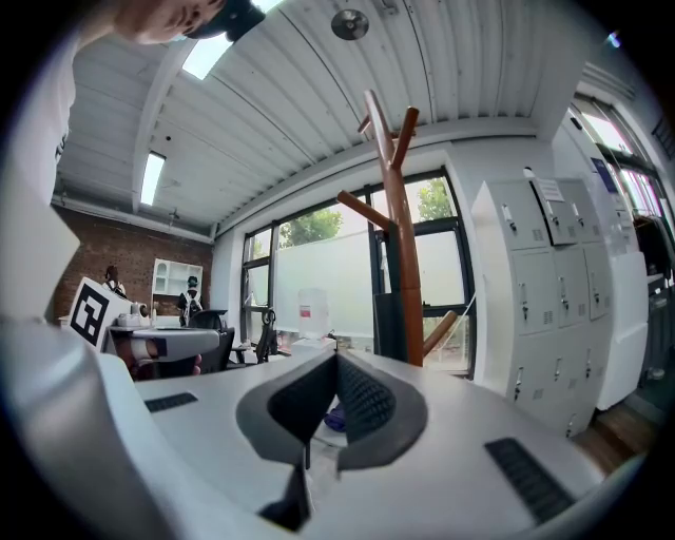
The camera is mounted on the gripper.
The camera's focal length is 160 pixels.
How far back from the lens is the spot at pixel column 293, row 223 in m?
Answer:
2.50
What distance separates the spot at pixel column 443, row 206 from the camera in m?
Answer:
1.49
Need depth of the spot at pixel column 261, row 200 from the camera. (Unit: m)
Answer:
2.29
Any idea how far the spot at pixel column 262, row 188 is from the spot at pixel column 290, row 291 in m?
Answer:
1.69
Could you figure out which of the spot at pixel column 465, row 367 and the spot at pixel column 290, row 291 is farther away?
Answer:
spot at pixel column 290, row 291
